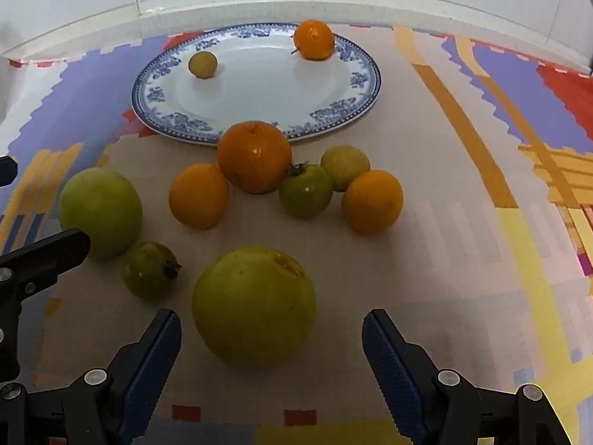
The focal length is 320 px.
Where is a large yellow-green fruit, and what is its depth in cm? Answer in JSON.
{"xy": [254, 301], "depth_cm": 10.4}
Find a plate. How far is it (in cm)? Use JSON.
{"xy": [265, 81], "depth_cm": 25.8}
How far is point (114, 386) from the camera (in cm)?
6.9
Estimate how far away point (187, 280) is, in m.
0.158
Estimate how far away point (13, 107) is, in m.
0.303
